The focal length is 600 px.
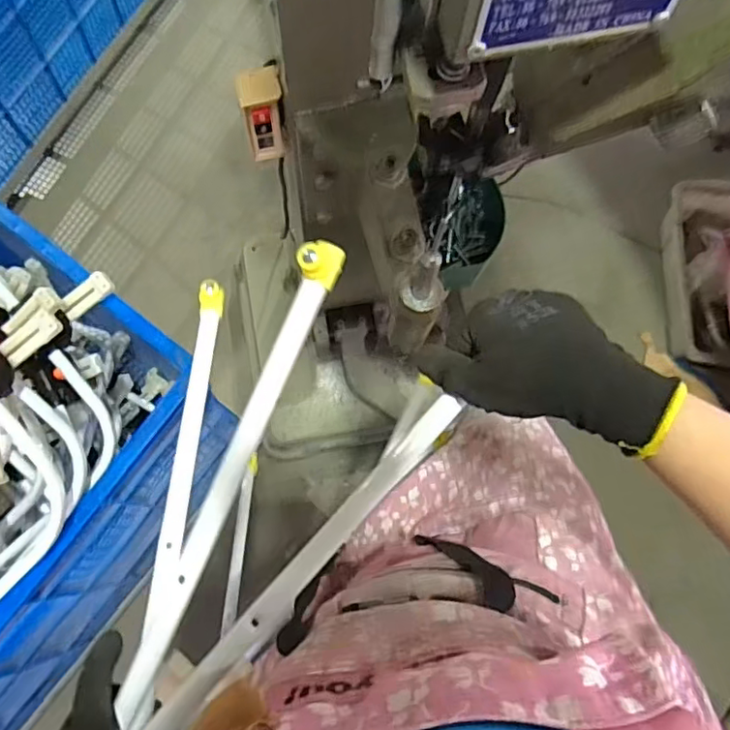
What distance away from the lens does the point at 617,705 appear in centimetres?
20.1

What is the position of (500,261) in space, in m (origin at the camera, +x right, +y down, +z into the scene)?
(0.392, -0.304, 1.786)

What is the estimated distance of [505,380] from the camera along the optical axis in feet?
1.188

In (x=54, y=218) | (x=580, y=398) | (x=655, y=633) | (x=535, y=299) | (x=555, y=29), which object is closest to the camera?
(x=555, y=29)

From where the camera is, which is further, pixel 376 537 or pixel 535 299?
pixel 376 537

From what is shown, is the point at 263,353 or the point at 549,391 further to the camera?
the point at 263,353

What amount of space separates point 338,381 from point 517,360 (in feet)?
3.245

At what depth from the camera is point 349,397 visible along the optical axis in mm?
1338

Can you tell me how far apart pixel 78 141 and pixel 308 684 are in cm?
173.2

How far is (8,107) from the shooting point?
4.540 ft

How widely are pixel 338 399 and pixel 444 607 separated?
967mm

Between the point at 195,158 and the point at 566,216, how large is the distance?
1.008 m

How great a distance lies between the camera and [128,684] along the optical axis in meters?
0.375

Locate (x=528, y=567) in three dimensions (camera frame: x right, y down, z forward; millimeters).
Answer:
(136, 170, 519)

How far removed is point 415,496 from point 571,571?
228 millimetres

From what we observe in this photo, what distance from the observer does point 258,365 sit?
1.408 metres

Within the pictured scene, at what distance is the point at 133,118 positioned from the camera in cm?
167.4

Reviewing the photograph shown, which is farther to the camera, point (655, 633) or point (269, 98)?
point (269, 98)

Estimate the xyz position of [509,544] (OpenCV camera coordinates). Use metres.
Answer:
(0.136, 0.170, 0.585)

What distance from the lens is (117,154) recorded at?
5.363 ft

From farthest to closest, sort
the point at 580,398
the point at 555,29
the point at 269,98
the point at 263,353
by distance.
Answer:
the point at 263,353, the point at 269,98, the point at 580,398, the point at 555,29

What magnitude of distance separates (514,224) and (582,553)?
1.310 meters

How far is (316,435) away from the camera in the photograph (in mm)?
1358
